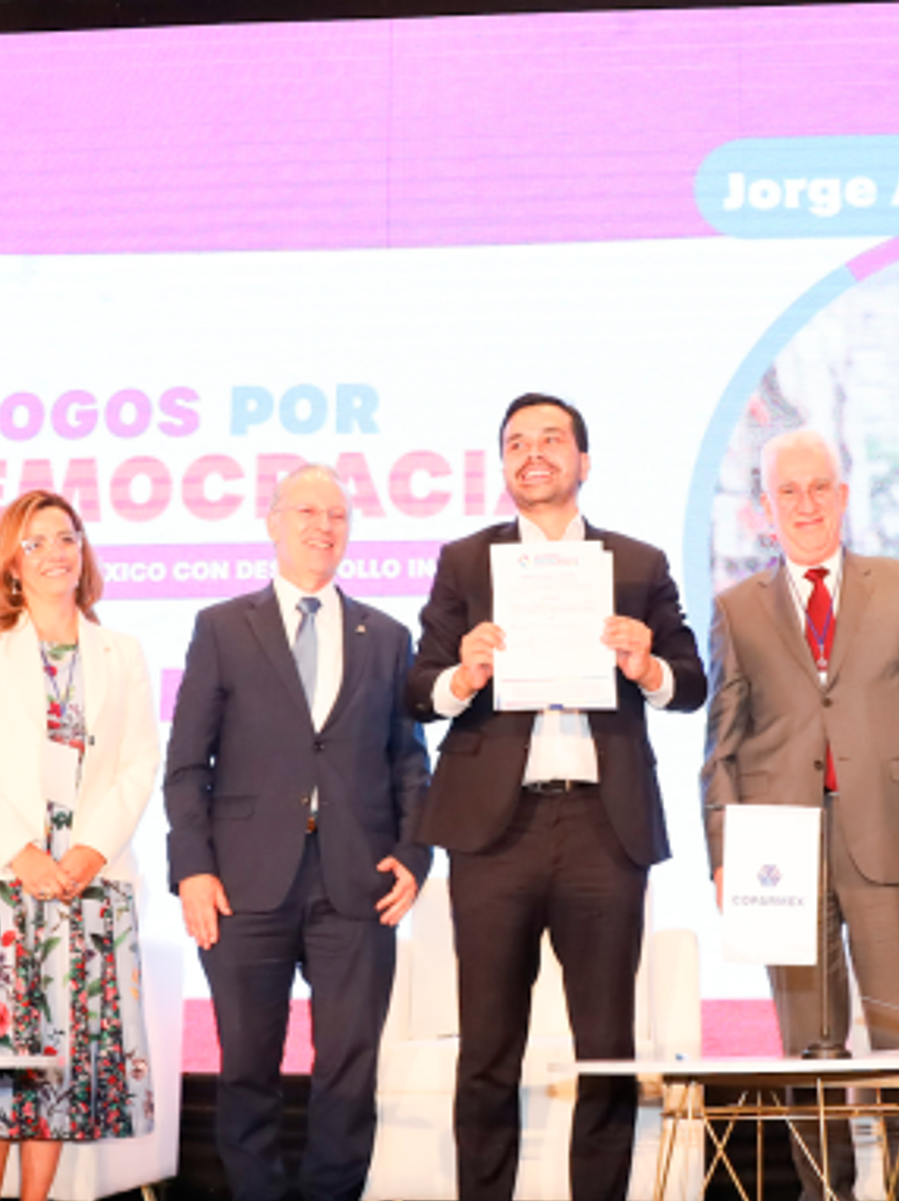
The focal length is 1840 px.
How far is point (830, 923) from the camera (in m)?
2.742
